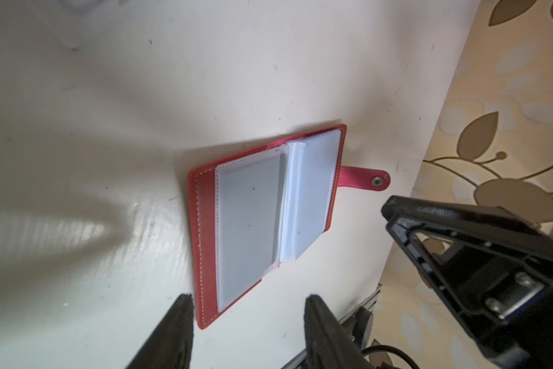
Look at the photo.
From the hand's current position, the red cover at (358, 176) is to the right.
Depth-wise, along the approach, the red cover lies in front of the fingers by 0.143 meters.
